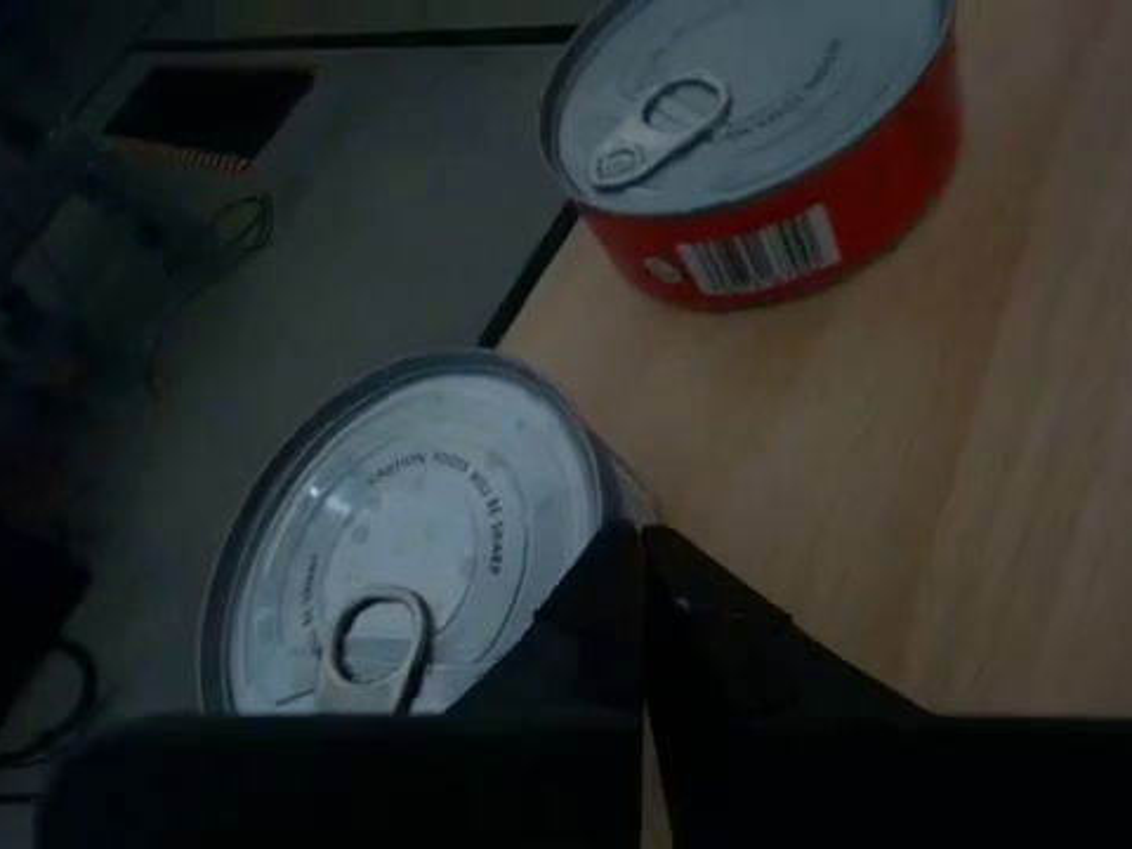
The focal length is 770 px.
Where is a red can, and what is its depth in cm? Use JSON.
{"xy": [753, 116], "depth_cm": 14.4}
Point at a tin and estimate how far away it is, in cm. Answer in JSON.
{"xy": [444, 486], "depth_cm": 13.6}
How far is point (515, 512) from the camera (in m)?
0.127
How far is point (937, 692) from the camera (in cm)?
11.7
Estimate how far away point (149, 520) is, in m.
1.603
